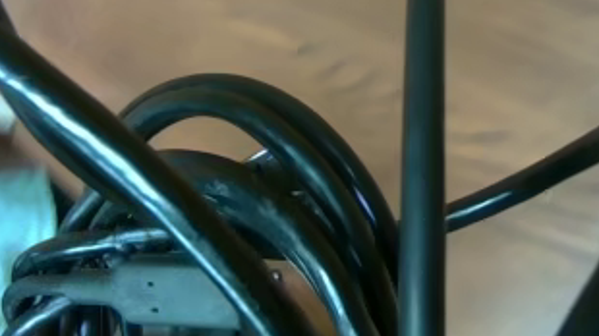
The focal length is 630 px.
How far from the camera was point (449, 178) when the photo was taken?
39.7 cm

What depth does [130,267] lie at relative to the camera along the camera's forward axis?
5.12 inches

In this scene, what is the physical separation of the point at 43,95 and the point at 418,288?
58mm

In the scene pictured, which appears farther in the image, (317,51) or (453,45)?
(317,51)

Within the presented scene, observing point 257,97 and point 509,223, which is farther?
point 509,223

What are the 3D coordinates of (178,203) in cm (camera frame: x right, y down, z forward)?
(-1.6, 0.5, 8.9)

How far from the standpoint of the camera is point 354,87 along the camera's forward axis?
1.477 feet

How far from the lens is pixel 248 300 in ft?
0.277

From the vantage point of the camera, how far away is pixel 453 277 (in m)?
0.400

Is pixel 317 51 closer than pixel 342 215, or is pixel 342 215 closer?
pixel 342 215

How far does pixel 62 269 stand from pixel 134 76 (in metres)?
0.536

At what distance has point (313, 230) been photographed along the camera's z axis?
0.099 m

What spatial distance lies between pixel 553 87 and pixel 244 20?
278mm

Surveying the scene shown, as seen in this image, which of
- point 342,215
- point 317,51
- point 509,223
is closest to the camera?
point 342,215

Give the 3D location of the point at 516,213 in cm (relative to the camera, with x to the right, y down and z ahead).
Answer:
(13.0, 2.7, 36.2)

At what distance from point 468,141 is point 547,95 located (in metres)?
0.060

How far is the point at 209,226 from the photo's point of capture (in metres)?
0.088

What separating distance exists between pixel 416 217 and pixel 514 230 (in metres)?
0.308

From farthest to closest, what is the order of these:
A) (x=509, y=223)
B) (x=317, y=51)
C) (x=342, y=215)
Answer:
(x=317, y=51) > (x=509, y=223) > (x=342, y=215)

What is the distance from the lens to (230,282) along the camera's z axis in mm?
85

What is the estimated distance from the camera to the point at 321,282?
9.3 cm

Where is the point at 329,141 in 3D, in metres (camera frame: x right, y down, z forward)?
(0.005, -0.005, 0.109)
